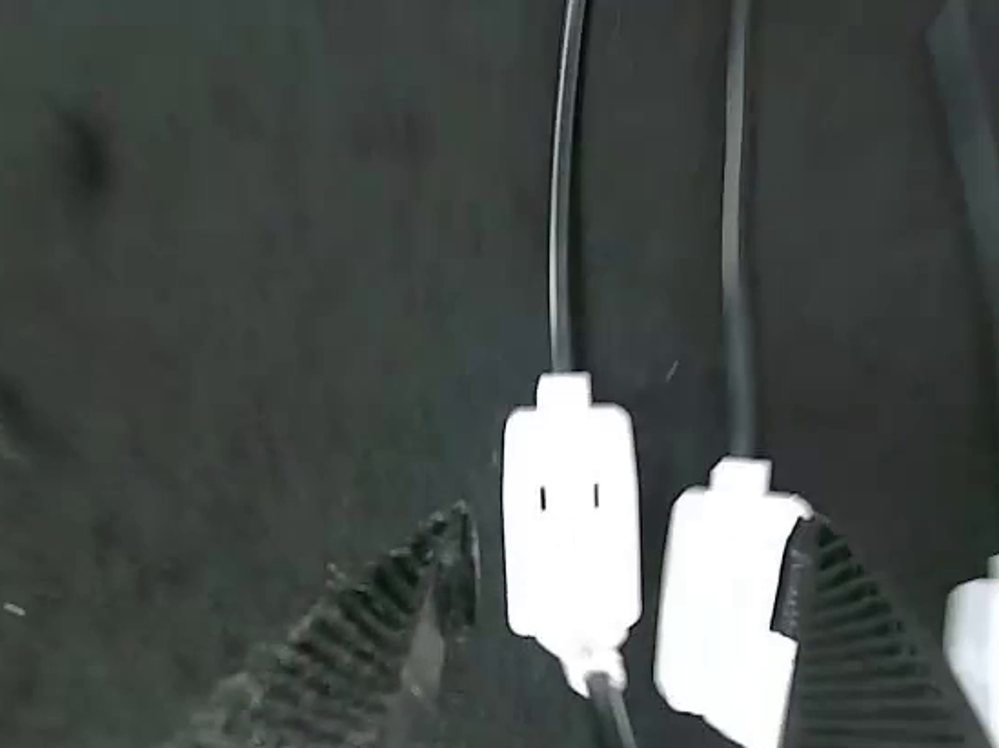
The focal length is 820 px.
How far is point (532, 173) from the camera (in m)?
0.202
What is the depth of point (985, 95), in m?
0.200
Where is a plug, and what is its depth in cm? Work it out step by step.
Position in the image: (570, 464)
Edges: (505, 536), (638, 532)
Apparent size = sqrt((638 - 505)^2 + (536 - 532)^2) = 133 px
Real size: about 3.1 cm
Depth = focal length * real size / apparent size = 820 * 3.1 / 133 = 19.1 cm
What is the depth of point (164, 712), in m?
0.205
